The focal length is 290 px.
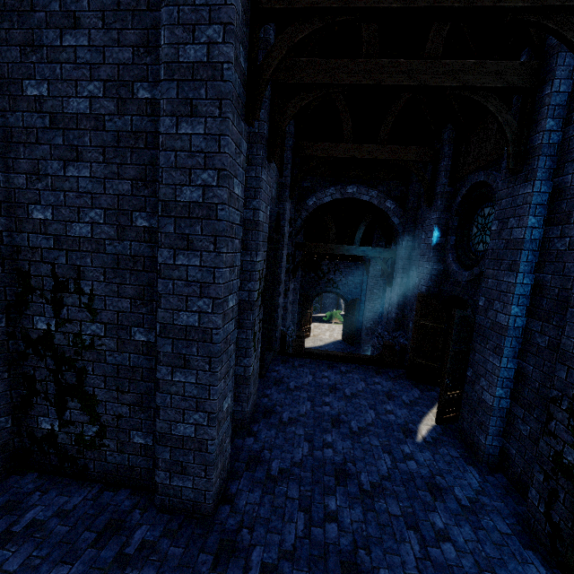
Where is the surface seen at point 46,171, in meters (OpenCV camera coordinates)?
(-3.19, -1.53, 3.81)

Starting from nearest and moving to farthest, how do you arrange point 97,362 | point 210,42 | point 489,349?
1. point 210,42
2. point 97,362
3. point 489,349

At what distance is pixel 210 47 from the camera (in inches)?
122

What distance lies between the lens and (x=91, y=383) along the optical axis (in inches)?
163

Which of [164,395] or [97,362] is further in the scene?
[97,362]

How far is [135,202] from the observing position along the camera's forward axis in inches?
147

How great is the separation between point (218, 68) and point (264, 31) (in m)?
2.51

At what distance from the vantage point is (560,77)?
4.39m

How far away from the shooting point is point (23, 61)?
3650 mm

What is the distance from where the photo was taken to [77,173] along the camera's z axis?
376 centimetres

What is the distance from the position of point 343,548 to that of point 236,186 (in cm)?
479

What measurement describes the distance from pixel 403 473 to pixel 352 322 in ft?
52.6

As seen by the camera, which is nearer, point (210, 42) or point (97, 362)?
point (210, 42)

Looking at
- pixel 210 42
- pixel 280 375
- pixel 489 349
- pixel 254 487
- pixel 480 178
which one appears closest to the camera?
pixel 210 42

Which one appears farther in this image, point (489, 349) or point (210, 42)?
point (489, 349)

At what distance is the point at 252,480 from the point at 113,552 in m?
1.91

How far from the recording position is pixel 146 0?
3393 millimetres

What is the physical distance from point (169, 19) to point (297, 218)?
8.94 meters

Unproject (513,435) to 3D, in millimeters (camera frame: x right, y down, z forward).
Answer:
(3896, 2554, 4938)

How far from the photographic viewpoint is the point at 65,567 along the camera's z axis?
3195mm

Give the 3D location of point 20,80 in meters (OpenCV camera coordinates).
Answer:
(-3.43, -2.65, 3.69)

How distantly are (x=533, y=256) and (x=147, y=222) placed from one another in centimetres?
599

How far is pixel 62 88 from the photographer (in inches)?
143
